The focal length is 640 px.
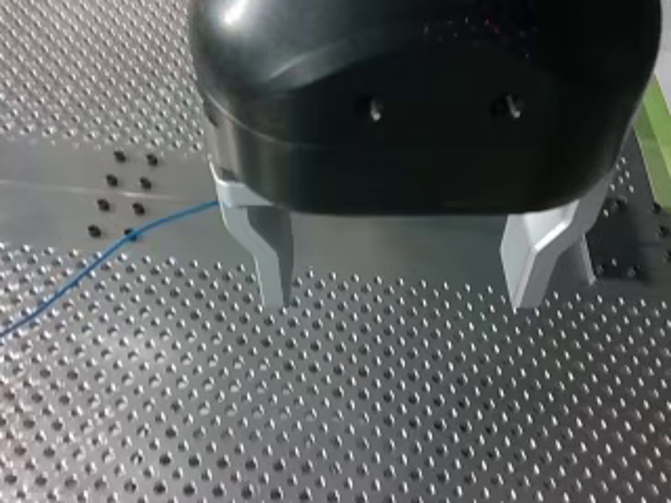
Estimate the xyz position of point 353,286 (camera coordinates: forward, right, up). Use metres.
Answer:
(0.551, 0.015, -0.030)

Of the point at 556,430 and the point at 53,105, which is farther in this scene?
the point at 53,105

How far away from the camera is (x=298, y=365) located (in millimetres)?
502

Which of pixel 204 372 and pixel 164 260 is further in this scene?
pixel 164 260

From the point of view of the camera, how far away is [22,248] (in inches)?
21.44

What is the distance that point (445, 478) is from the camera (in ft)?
1.51

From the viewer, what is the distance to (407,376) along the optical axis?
50.7 centimetres

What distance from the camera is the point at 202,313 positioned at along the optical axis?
0.52 meters

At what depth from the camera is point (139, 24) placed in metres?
0.73

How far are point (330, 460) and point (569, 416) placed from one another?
193 mm

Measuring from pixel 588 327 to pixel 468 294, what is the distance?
10.6 centimetres

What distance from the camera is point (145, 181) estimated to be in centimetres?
59.7

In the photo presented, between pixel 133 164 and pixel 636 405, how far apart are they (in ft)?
1.61

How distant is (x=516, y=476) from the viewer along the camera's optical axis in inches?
18.27

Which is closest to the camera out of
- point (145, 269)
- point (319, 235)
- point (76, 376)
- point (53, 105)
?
point (76, 376)

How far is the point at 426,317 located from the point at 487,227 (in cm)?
12.2

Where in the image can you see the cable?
[57, 298]

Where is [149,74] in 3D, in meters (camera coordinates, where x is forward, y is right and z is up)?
(0.686, -0.196, 0.187)
